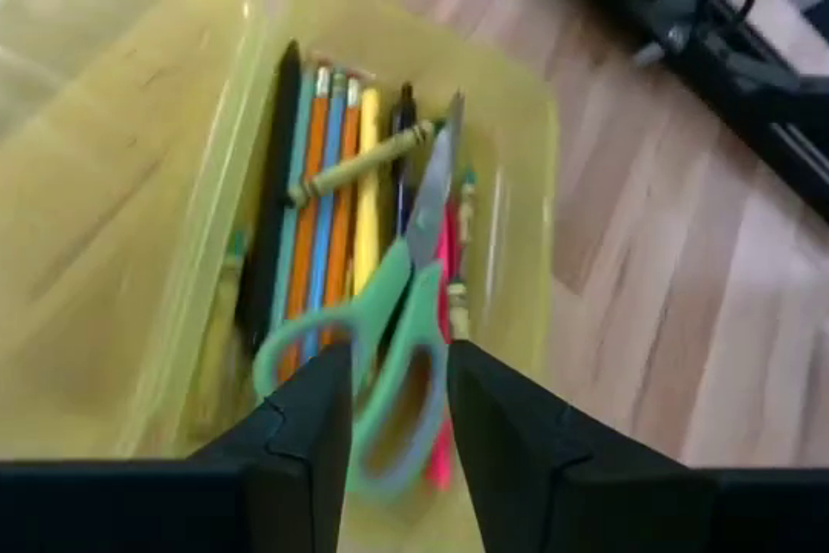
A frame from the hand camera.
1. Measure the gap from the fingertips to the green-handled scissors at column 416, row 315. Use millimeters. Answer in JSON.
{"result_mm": 96}
